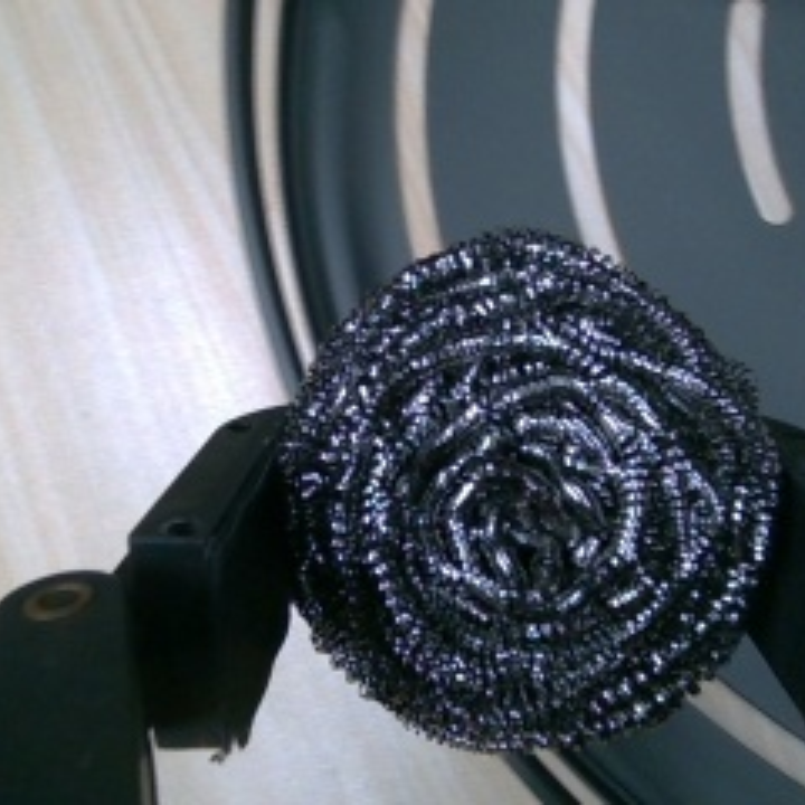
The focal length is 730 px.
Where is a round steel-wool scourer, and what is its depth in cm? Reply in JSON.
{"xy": [528, 457], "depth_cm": 6.4}
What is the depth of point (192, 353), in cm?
18.5
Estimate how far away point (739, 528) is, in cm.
6.4
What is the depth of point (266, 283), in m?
0.184
